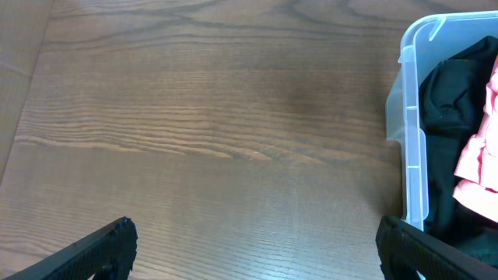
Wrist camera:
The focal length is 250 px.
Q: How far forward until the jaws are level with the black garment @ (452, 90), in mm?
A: around 177 mm
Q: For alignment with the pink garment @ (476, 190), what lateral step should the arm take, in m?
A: 0.205 m to the right
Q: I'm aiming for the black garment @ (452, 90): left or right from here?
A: right
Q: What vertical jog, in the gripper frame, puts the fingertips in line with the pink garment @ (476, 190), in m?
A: 0.068 m down
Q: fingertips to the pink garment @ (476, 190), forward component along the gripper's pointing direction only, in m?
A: around 0.114 m
